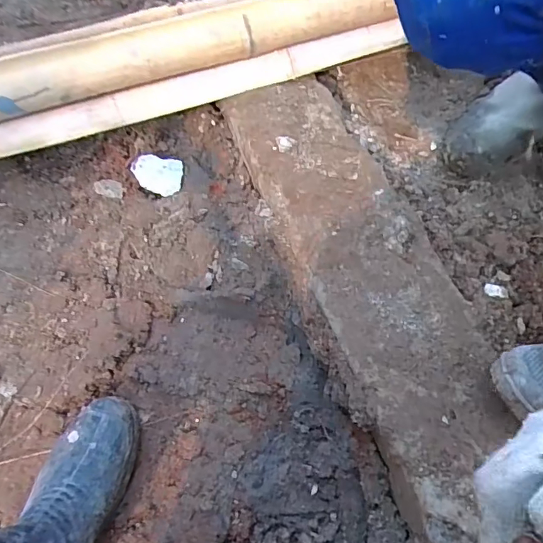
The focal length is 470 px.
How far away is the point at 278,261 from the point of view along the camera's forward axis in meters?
0.593

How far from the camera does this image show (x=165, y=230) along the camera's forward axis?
2.308ft

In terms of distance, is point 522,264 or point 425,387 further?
point 522,264

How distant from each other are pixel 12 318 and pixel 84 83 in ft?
1.077

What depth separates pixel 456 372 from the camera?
47.3 cm

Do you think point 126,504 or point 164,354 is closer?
point 126,504

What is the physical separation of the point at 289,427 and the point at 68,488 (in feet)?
0.808

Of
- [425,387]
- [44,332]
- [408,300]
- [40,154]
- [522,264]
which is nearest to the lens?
[425,387]

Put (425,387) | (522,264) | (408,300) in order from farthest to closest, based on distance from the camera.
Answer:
(522,264), (408,300), (425,387)

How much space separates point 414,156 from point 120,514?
589mm

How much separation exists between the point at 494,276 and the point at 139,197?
0.509 meters

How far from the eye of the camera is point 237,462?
0.567 m

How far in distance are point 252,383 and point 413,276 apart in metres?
0.233

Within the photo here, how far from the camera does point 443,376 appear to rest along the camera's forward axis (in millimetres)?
471

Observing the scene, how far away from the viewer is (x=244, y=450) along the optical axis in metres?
0.572

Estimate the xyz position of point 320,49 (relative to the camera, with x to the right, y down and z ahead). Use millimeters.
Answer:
(71, -319, 680)

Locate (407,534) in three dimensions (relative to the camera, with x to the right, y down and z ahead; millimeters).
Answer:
(142, 274, 495)

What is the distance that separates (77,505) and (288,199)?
1.328ft

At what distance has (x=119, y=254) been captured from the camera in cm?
69.1

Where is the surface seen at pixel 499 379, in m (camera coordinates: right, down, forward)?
(0.198, 0.094, 0.412)

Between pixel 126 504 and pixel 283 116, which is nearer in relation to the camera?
pixel 126 504

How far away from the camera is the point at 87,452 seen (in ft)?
1.689

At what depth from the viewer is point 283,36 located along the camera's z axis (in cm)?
65.2
